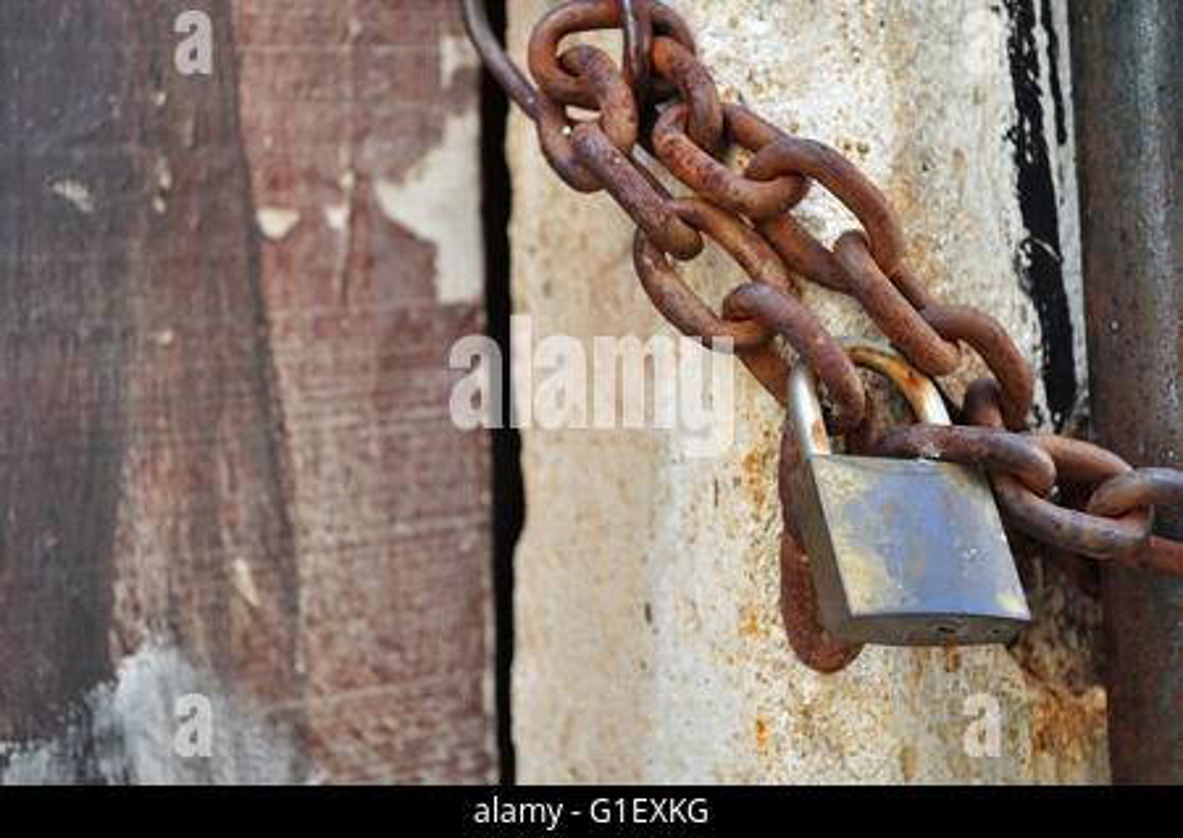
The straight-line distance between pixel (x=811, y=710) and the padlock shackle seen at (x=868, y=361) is 9.0cm.
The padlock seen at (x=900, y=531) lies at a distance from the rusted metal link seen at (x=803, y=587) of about 4.3cm.
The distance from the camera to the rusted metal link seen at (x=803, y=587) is 59.3cm.
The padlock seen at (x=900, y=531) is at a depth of 55.7cm.
